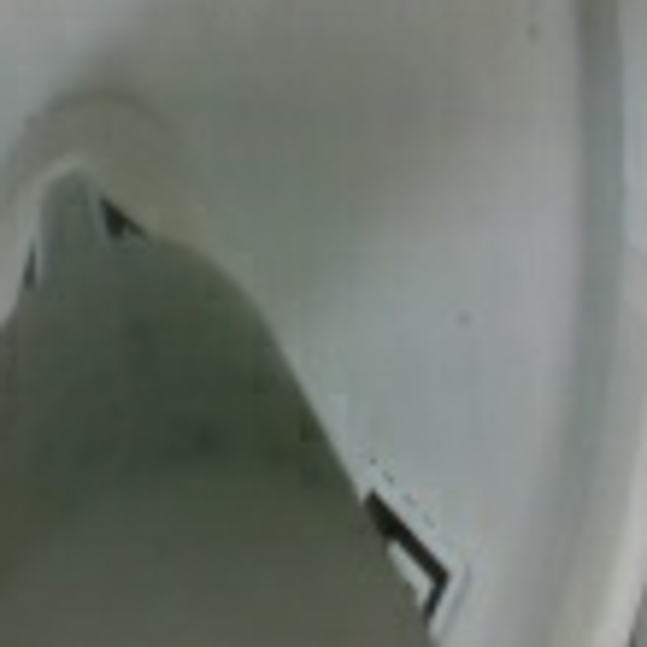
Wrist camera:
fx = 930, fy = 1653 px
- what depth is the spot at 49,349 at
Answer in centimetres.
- ~8.2 cm
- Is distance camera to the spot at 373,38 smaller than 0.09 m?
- no
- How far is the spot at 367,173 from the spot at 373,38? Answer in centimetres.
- ~1.3 cm
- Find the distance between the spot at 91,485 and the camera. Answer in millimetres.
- ~62 mm
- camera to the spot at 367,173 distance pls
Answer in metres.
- ~0.168 m
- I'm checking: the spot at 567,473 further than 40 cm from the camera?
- no
